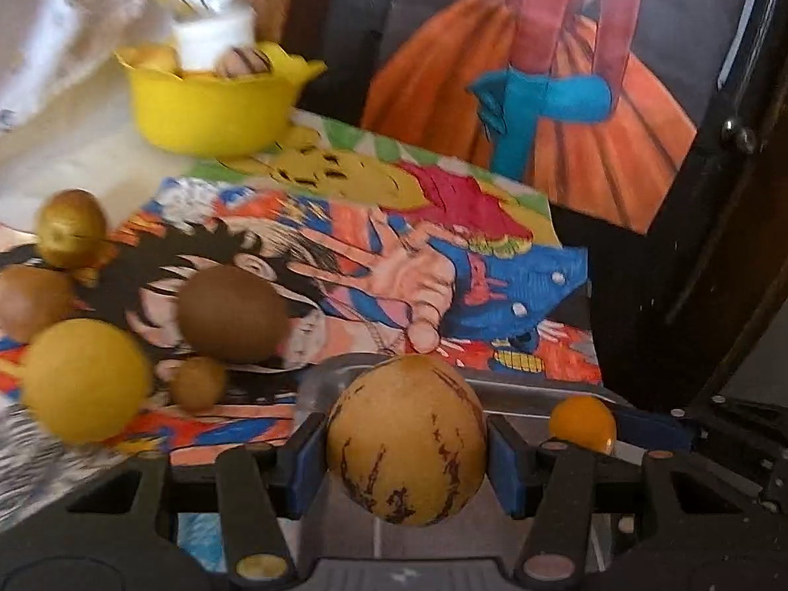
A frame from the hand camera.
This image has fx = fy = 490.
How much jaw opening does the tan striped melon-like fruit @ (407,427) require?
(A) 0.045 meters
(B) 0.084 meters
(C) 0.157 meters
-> (A) 0.045 meters
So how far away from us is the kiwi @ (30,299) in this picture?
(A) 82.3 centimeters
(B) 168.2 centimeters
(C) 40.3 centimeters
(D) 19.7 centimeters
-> (D) 19.7 centimeters
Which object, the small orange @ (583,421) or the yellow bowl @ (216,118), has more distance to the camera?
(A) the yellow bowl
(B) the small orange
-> (A) the yellow bowl
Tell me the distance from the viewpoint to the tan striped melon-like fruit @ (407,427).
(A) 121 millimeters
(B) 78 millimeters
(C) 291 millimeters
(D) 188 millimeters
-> (A) 121 millimeters
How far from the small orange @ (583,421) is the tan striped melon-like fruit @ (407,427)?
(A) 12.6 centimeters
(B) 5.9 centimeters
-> (A) 12.6 centimeters
